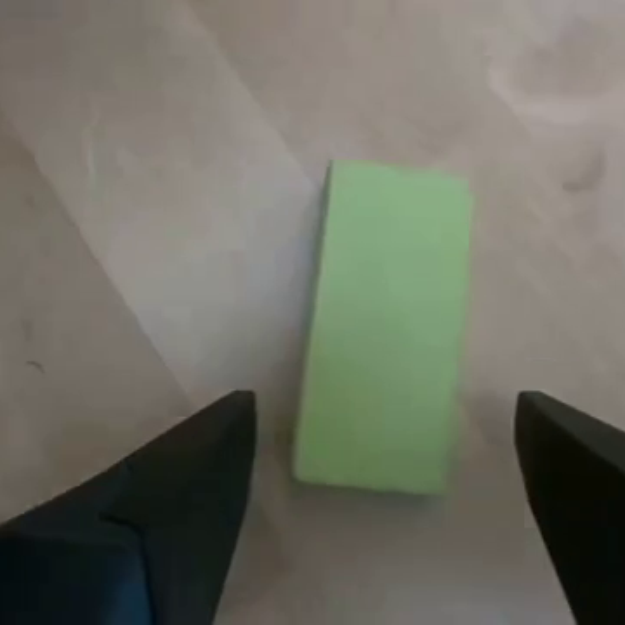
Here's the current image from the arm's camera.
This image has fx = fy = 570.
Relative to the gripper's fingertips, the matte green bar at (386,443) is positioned 0.1 centimetres to the left, 0.3 centimetres down and 0.7 centimetres back.
